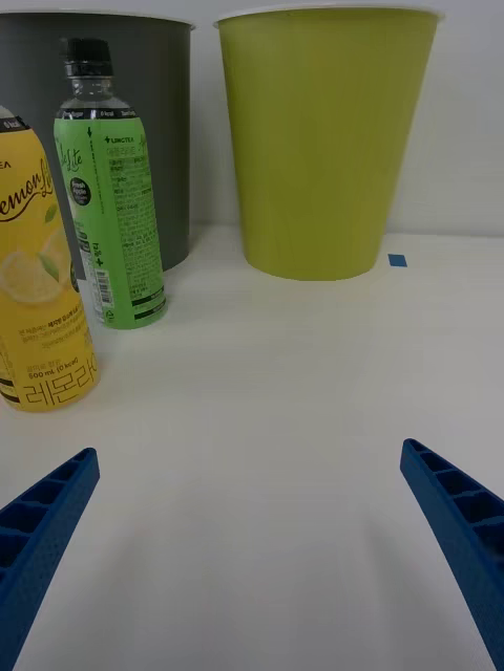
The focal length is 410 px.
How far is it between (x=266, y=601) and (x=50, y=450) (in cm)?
14.9

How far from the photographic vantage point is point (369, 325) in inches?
14.08

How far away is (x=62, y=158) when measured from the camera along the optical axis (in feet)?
0.939

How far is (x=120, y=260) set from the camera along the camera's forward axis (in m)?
0.318

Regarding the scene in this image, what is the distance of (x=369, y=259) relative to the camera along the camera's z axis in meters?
0.442

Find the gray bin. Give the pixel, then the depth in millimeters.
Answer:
(158, 115), 375 millimeters

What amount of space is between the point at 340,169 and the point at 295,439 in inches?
9.86

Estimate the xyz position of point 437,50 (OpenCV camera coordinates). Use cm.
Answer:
(20.8, -31.9, 45.4)

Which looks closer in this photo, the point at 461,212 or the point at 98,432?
the point at 98,432

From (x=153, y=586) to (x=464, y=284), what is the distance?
1.304 ft

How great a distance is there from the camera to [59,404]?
0.267 meters

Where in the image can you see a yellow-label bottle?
(39,293)

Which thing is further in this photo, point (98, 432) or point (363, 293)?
point (363, 293)

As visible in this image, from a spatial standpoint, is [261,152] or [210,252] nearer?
[261,152]

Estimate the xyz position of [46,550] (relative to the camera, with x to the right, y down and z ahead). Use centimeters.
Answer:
(-5.2, 5.5, 10.3)

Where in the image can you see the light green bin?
(321, 136)

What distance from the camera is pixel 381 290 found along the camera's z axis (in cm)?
41.5

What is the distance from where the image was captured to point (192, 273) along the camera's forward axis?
17.95 inches

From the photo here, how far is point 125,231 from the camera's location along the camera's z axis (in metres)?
0.308

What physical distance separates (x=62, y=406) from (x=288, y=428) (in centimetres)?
14.8

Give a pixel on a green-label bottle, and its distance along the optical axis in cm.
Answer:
[109,204], 29.5 cm
